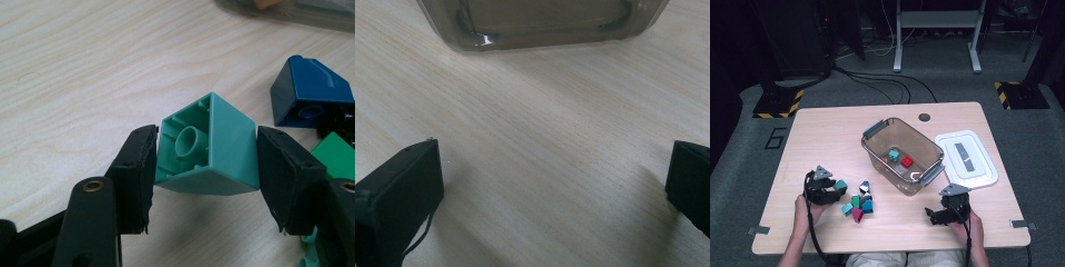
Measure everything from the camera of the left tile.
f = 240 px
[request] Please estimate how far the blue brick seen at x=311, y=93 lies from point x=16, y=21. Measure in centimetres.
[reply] 22.0 cm.
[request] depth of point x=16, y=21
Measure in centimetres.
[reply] 19.4 cm.
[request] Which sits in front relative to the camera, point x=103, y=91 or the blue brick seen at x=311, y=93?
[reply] The blue brick seen at x=311, y=93.
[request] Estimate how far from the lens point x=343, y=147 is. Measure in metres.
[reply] 0.111 m.
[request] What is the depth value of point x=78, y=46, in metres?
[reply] 0.182 m.
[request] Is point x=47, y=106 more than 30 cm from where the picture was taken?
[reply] Nope.
